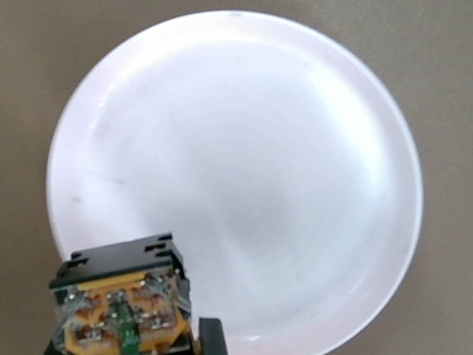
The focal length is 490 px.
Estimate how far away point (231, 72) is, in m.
0.237
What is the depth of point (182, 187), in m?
0.255
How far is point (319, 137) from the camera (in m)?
0.234
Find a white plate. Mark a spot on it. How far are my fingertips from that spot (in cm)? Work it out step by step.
Where the fingertips would meet: at (144, 348), depth: about 16.4 cm
White plate: at (230, 131), depth: about 24.4 cm
Ahead = object depth - fingertip depth = 24.4 - 16.4 = 8.0 cm
Right of the fingertips: about 3.8 cm
Down from the fingertips: about -8.0 cm
Straight-line distance = sqrt(ahead^2 + right^2 + down^2) = sqrt(8.0^2 + 3.8^2 + (-8.0)^2) = 11.9 cm
